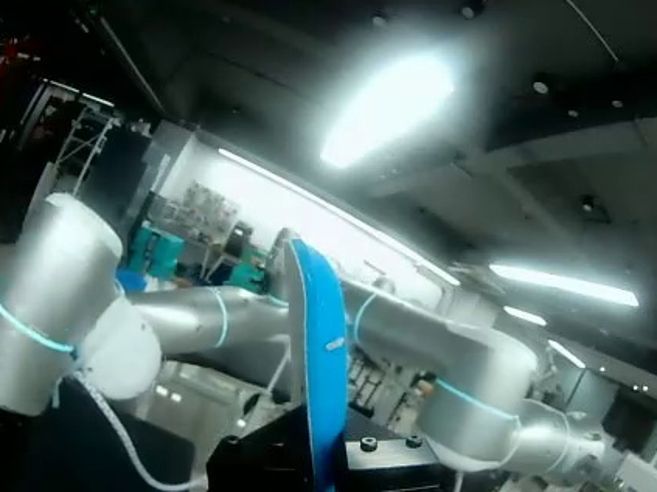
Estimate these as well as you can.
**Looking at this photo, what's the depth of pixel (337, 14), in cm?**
233.7 centimetres from the camera.

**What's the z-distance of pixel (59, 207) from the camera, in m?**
About 0.193 metres from the camera.

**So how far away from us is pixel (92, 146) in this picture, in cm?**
About 368.9 centimetres.

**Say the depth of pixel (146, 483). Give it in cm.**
Roughly 44.8 centimetres.

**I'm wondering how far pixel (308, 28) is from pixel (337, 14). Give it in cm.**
It's about 41.6 centimetres.

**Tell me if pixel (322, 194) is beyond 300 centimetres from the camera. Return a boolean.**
true

